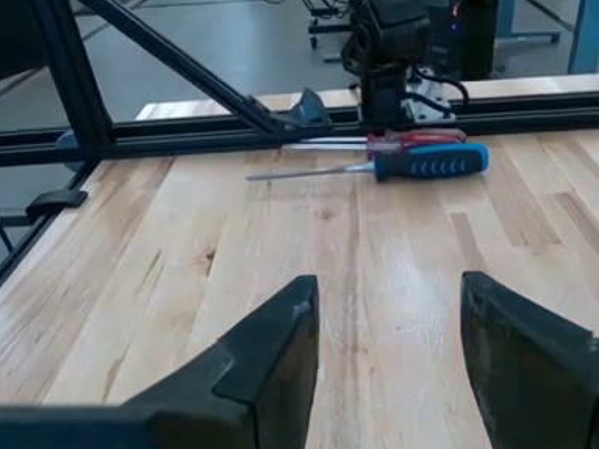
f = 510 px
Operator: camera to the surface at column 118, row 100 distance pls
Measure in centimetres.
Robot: 285.1 cm
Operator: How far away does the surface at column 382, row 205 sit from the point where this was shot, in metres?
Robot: 0.502 m
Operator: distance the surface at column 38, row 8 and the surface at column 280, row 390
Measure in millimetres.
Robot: 618 mm
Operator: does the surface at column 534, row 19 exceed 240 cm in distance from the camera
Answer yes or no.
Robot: Yes
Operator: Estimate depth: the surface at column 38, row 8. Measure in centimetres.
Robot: 55.9 cm
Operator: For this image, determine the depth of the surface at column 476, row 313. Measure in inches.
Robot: 3.7 in
